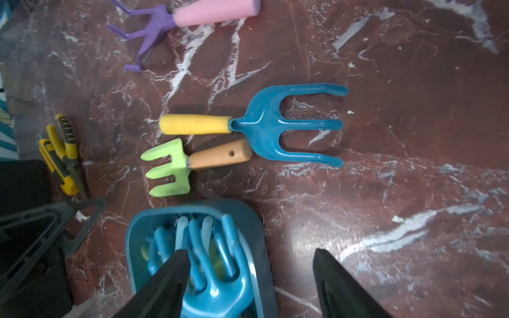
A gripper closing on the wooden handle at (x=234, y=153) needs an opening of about 0.8 inches.
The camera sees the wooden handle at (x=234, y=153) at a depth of 7.5 inches.
